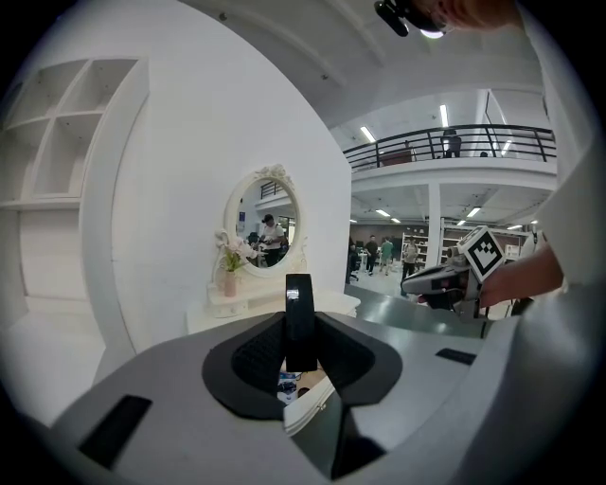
I need the actual distance from the flat black makeup compact at (299,314) to the point at (338,161), not the on-screen one.
1.62 m
Camera-wise, the flat black makeup compact at (299,314) or the point at (272,207), which is closer?
The flat black makeup compact at (299,314)
Work out how far the point at (378,303) is from the camera's viewpoint.
2.64 m
How far away does the point at (360,128) sit from the point where this was shot?
3.76 m
Estimate how far from the lens the point at (319,224) is.
1.18 m
In the actual world, the point at (374,209) is how far from the point at (360,128)?
2.79 m
